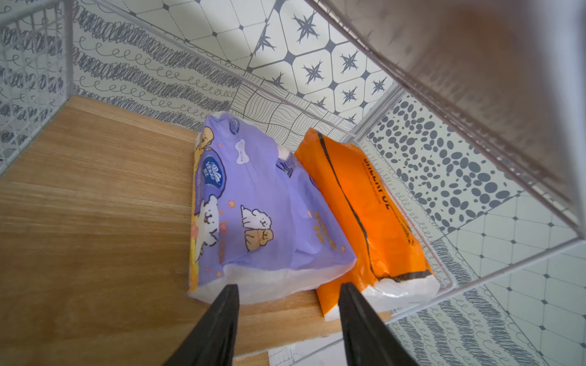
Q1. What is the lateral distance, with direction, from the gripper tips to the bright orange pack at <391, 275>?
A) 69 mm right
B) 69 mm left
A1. A) 69 mm right

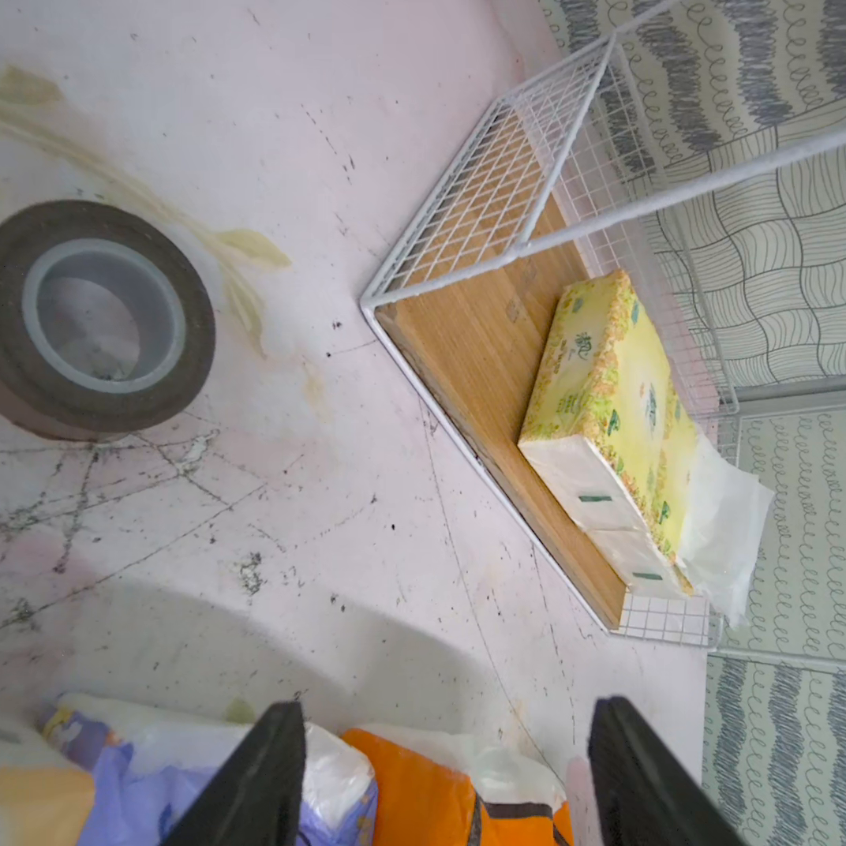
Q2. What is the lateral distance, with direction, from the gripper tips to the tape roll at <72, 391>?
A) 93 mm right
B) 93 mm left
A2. B) 93 mm left

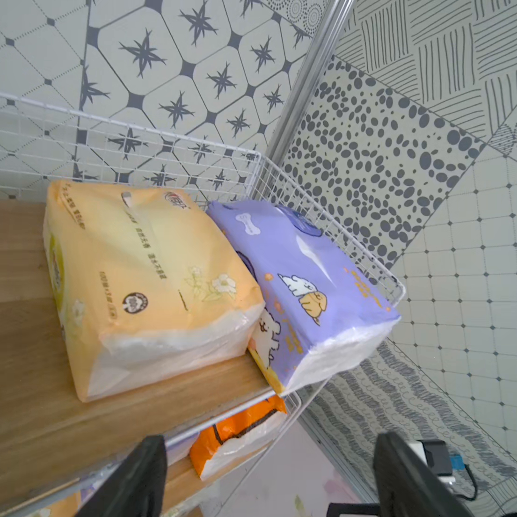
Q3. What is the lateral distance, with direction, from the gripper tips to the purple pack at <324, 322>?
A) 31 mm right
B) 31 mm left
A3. A) 31 mm right

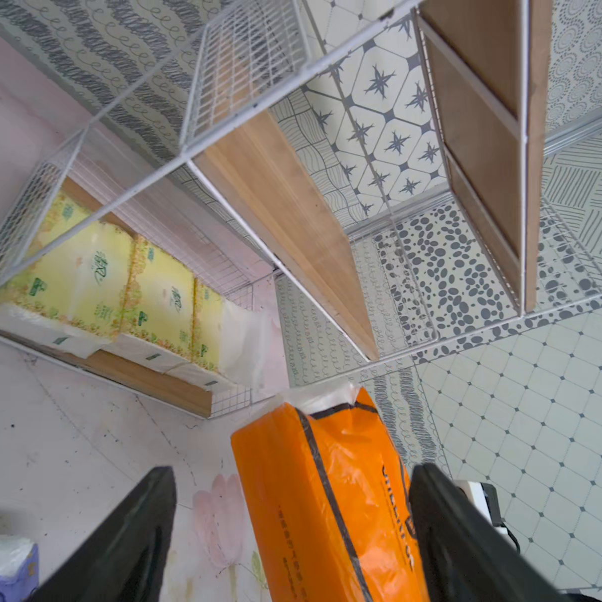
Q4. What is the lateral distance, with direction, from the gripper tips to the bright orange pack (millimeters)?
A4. 17 mm right

